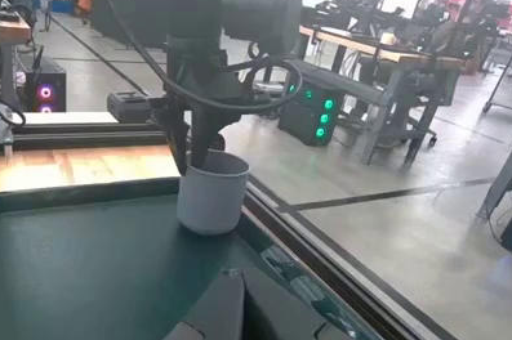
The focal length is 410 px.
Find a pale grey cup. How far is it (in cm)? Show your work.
Pixel: (213, 184)
Endpoints: (203, 234), (219, 151)
Apparent size = √((219 - 203)² + (234 - 151)²) = 85 px
Physical size ≈ 11.4 cm
Distance = focal length · physical size / apparent size = 410 · 11.4 / 85 = 55.0 cm
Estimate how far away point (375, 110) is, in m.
3.656
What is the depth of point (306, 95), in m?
3.617
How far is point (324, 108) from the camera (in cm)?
351.0
